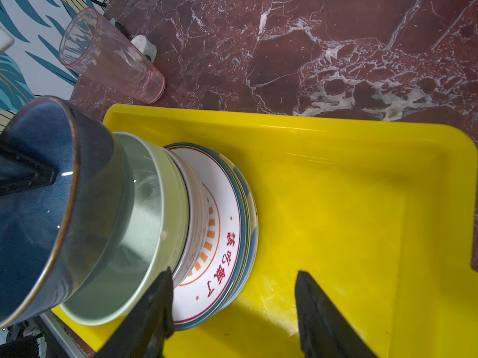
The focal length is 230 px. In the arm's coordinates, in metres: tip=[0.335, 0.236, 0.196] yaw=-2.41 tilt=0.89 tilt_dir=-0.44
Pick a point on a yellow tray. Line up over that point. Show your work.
Yellow tray: at (363, 189)
Where the gripper would land: (299, 252)
Gap right in the image ~ 0.071 m
Gap up in the image ~ 0.057 m
Image right, in the arm's axes = (cos(yaw), sin(yaw)) = (cos(-2.41), sin(-2.41)) = (-0.744, -0.668)
Image up, in the arm's axes = (-sin(yaw), cos(yaw)) = (0.668, -0.744)
Move = gap right * image right + gap up * image up = 0.071 * (-0.744, -0.668) + 0.057 * (0.668, -0.744) = (-0.015, -0.090) m
Target = tip + move = (0.335, 0.236) + (-0.015, -0.090) = (0.320, 0.146) m
Length of the move = sqrt((-0.015)**2 + (-0.090)**2) = 0.091 m
Lined up before moving (within 0.02 m)? 0.091 >= 0.02, so no
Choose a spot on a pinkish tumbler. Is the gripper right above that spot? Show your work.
Pinkish tumbler: at (97, 52)
Where the gripper would land: (299, 252)
Gap right in the image ~ -0.216 m
Gap up in the image ~ 0.233 m
Image right, in the arm's axes = (cos(yaw), sin(yaw)) = (cos(-2.41), sin(-2.41)) = (-0.744, -0.668)
Image up, in the arm's axes = (-sin(yaw), cos(yaw)) = (0.668, -0.744)
Move = gap right * image right + gap up * image up = -0.216 * (-0.744, -0.668) + 0.233 * (0.668, -0.744) = (0.316, -0.029) m
Target = tip + move = (0.335, 0.236) + (0.316, -0.029) = (0.651, 0.207) m
Length of the move = sqrt(0.316**2 + (-0.029)**2) = 0.317 m
Lined up (within 0.02 m)? 0.317 >= 0.02, so no
